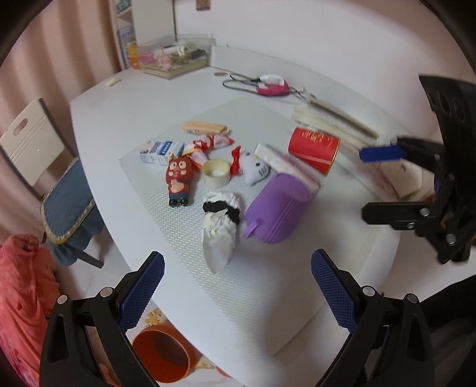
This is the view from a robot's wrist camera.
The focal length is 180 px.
Input: Find the true width of the red figurine at pixel (x=179, y=175). Measure in metres.
Output: 0.036 metres
Input: Camera-to-red figurine at pixel (x=179, y=175) range in metres?
Output: 0.245 metres
